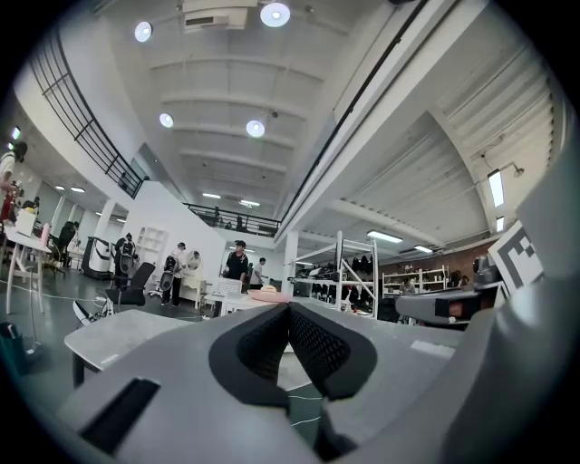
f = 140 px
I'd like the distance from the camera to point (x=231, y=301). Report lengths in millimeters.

553 millimeters

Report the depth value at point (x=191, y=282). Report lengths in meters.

3.146 meters

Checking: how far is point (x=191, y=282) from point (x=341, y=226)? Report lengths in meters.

4.303 meters

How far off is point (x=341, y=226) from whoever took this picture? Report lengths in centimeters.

349.5 centimeters

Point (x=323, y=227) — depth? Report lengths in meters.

3.755 meters

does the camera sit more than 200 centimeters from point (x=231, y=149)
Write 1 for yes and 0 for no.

1

